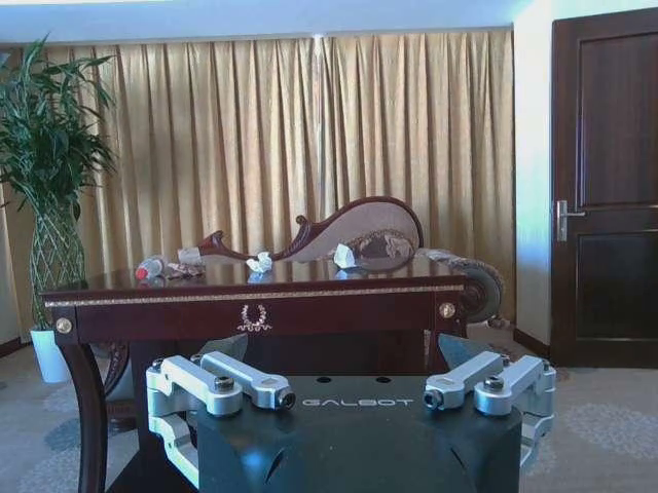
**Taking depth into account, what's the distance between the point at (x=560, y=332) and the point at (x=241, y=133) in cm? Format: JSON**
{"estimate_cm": 264}

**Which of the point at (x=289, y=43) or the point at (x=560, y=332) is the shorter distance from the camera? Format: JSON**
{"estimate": "point at (x=560, y=332)"}

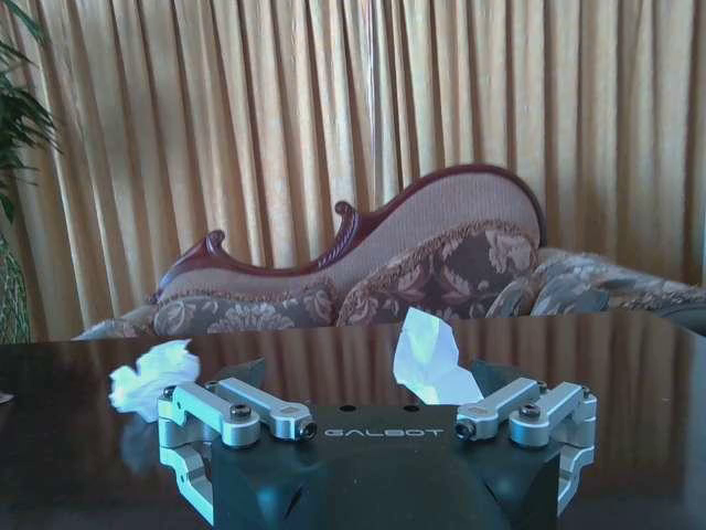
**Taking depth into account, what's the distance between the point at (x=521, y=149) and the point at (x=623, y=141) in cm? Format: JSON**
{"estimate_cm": 51}

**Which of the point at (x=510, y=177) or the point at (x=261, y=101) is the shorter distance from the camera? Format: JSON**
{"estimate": "point at (x=510, y=177)"}

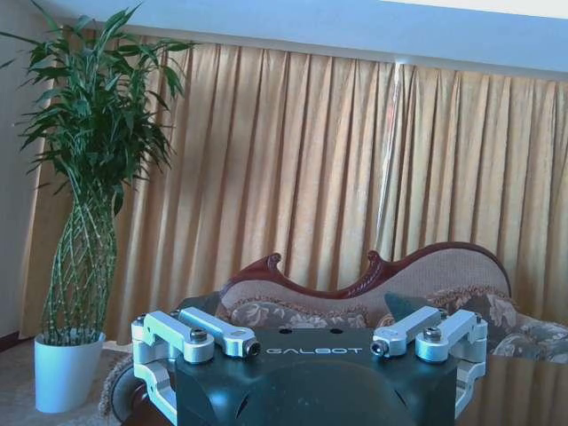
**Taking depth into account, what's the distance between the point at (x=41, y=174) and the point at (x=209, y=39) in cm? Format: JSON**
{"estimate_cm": 156}

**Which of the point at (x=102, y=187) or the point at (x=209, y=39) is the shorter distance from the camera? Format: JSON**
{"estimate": "point at (x=102, y=187)"}

